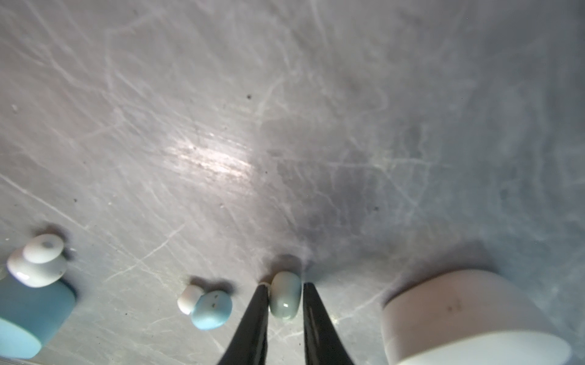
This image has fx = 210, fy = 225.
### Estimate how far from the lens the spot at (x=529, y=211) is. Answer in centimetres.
That's 7.0 cm.

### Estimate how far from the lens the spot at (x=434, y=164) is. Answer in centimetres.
That's 6.5 cm.

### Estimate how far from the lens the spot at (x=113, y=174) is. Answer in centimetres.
That's 8.0 cm.

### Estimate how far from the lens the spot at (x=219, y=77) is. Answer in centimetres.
That's 5.9 cm.

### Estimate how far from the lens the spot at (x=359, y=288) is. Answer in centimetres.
That's 9.9 cm.

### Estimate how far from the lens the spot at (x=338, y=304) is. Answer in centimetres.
That's 10.7 cm.

